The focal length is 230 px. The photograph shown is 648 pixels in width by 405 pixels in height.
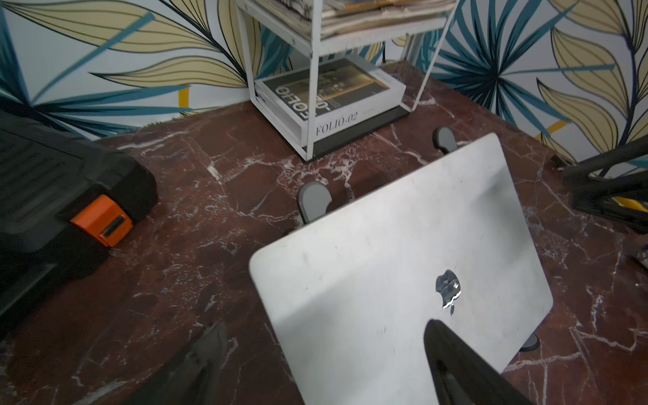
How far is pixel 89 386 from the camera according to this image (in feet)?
0.677

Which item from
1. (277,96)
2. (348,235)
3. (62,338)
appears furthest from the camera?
(277,96)

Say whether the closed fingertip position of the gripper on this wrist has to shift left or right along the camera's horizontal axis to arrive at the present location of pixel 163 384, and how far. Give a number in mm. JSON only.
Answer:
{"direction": "left", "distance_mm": 44}

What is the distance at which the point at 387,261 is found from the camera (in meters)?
0.190

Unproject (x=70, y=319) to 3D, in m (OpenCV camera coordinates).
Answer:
(-0.262, 0.114, 0.234)

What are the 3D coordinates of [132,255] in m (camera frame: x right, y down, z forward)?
(-0.235, 0.062, 0.278)

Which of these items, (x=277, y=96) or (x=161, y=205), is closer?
(x=161, y=205)

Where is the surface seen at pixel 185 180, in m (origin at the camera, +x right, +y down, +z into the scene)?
(-0.215, -0.031, 0.353)

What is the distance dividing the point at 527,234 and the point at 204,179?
44.8 cm

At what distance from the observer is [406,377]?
0.185m

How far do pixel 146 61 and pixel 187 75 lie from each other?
0.063 m

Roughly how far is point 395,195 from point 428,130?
0.374 meters

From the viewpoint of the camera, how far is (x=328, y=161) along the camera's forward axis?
41.1 centimetres

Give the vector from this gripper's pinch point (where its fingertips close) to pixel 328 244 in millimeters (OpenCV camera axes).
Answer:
(4, -20, 76)

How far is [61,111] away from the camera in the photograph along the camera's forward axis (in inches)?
14.30

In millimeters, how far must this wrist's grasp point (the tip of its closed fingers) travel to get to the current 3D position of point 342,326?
83

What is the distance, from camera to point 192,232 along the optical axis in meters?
0.305

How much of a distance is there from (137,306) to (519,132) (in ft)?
2.523

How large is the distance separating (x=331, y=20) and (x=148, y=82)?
1.164ft

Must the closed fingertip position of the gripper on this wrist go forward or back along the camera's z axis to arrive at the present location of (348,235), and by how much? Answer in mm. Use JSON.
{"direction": "forward", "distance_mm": 83}

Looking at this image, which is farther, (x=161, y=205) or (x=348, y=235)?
(x=161, y=205)

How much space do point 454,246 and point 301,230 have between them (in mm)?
157

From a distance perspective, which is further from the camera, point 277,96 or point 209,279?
point 277,96

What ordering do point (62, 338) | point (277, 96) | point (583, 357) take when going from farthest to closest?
point (277, 96)
point (583, 357)
point (62, 338)

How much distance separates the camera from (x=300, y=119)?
387 mm

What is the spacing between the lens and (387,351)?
0.594ft

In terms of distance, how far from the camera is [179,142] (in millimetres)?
401
